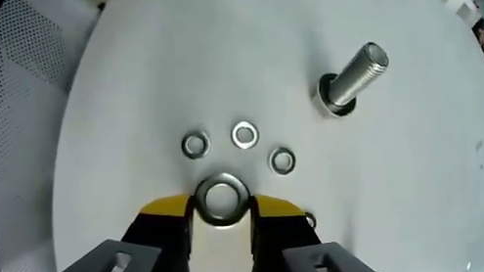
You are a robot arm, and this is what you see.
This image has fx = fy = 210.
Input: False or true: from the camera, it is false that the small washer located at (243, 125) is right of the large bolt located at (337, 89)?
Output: true
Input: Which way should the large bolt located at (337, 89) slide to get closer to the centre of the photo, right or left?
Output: left
